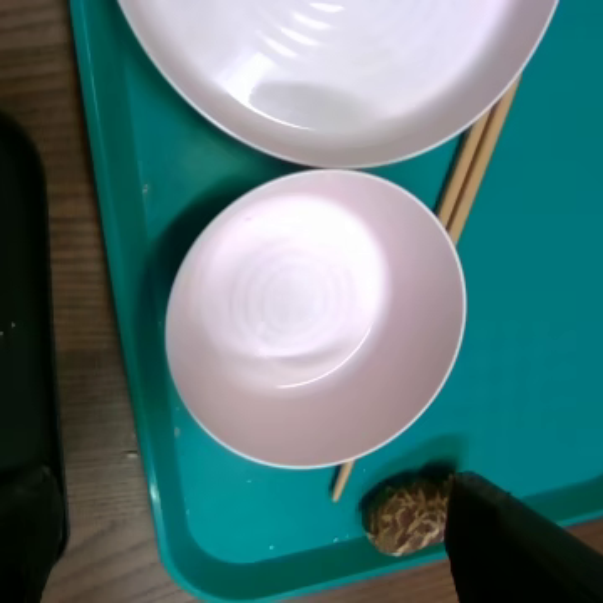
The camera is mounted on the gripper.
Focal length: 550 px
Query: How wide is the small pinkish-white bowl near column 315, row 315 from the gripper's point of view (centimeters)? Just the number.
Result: 11.8
